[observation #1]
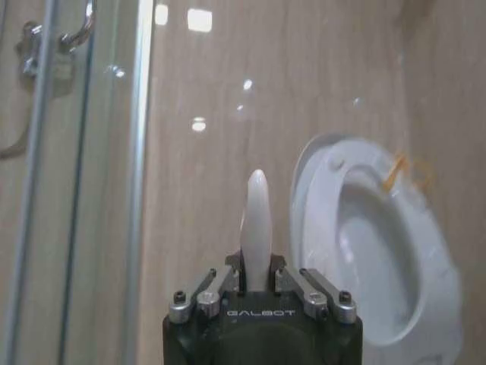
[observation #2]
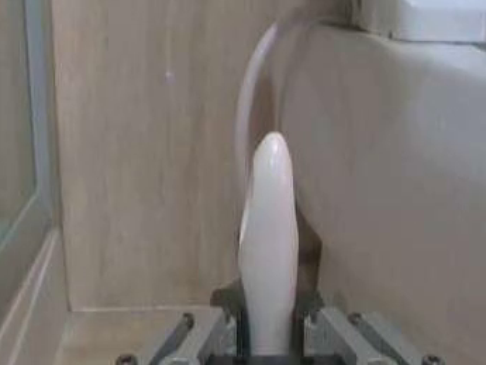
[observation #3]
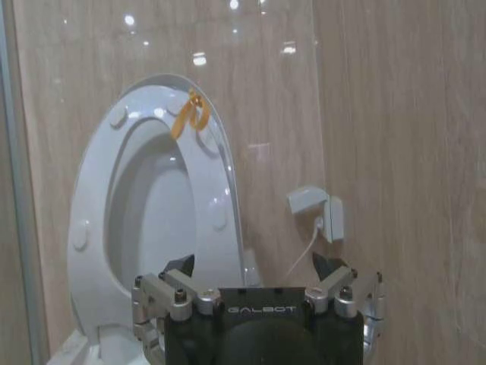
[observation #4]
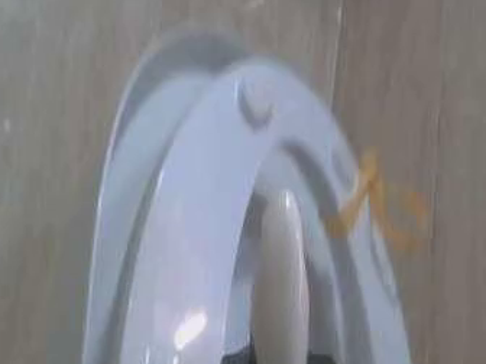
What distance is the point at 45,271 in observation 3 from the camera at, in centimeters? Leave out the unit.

86.8

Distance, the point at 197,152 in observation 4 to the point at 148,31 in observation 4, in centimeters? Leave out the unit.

44.3

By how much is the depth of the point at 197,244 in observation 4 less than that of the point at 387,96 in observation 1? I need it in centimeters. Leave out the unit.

76.8

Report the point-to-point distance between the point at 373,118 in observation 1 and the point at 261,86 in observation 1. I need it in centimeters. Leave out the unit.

50.7

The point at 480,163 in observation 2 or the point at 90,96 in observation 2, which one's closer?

point at 480,163 in observation 2

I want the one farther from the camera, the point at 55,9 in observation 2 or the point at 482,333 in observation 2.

point at 55,9 in observation 2

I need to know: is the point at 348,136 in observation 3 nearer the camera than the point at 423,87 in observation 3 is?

No

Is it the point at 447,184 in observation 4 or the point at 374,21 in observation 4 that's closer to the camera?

point at 447,184 in observation 4

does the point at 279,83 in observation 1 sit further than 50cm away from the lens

Yes

